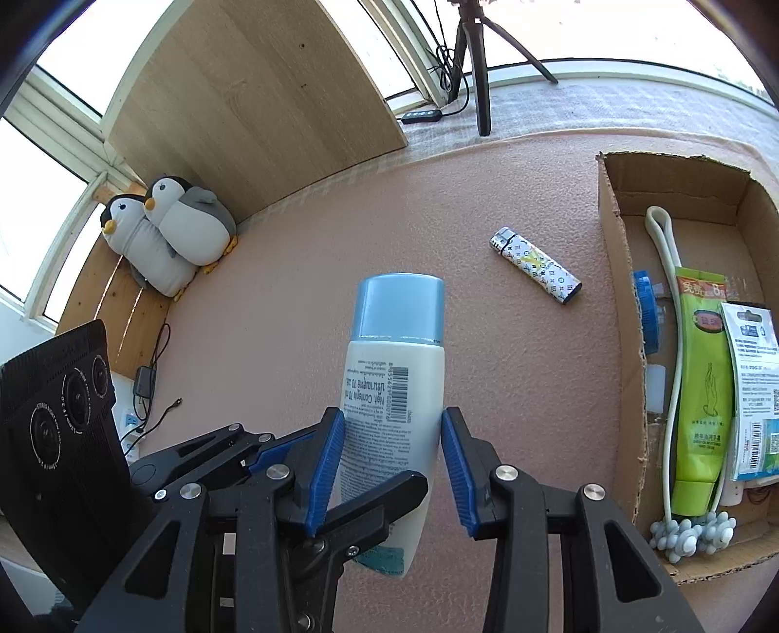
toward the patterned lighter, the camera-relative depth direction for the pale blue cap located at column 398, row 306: farther
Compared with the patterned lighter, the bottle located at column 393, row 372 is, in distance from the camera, closer.
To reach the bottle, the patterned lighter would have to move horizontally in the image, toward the left.
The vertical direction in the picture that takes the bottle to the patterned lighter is up.
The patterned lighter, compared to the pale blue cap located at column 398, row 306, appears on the right side in the image.
